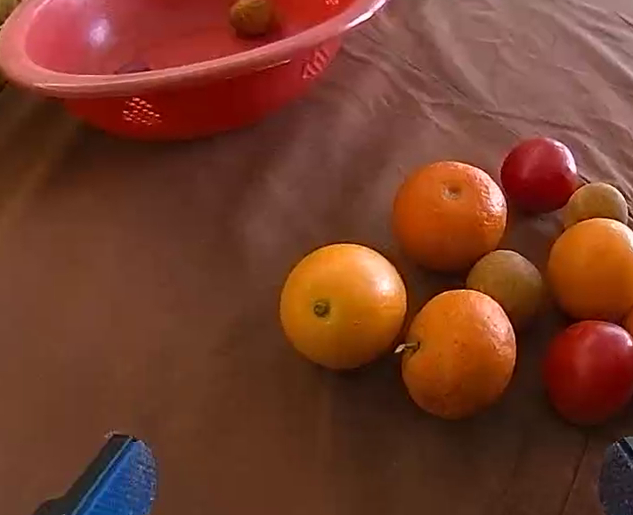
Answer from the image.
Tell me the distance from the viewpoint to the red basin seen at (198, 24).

12.4 in

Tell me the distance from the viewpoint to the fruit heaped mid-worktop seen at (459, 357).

5.6 in

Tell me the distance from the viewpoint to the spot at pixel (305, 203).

8.6 in

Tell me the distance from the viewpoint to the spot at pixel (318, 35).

7.6 in

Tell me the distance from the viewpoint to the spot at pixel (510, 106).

10.2 in

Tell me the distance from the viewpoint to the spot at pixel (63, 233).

8.4 in

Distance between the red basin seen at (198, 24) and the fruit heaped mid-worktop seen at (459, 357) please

10.5 in

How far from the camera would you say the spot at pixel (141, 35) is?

11.9 in

